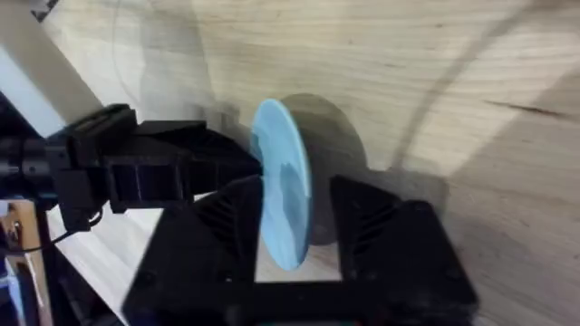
In this image, the depth of the plate at (283, 195) is roughly 21.9cm.
From the viewpoint of this photo, the surface at (430, 139) is 18.4cm away.
The surface at (401, 42) sits 18.3cm from the camera.
